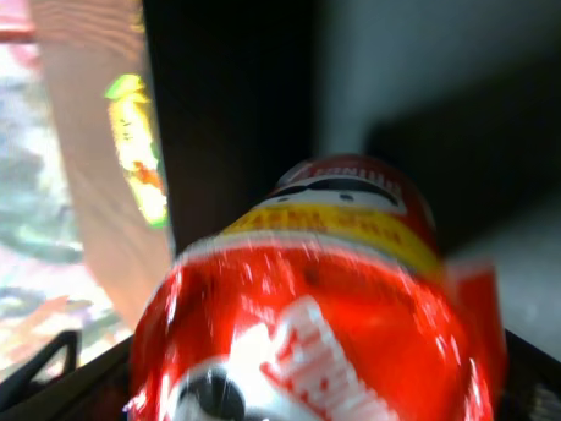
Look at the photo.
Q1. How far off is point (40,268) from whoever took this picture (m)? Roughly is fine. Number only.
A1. 1.08

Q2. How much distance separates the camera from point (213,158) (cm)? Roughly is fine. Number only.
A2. 16

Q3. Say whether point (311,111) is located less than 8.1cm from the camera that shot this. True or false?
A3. false

